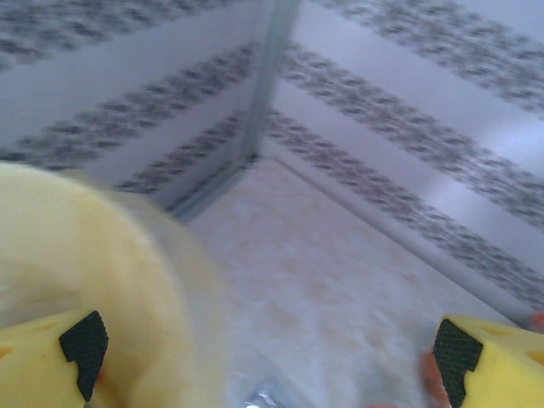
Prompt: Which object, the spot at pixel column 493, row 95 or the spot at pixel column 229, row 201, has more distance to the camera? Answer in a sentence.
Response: The spot at pixel column 229, row 201 is the farther one.

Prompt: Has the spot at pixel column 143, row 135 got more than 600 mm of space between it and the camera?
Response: no

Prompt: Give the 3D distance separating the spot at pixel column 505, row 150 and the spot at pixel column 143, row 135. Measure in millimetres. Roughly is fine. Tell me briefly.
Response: My estimate is 493 mm.

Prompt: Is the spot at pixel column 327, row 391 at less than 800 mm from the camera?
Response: yes

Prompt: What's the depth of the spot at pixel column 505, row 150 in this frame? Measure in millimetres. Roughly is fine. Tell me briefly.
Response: It's roughly 458 mm from the lens.

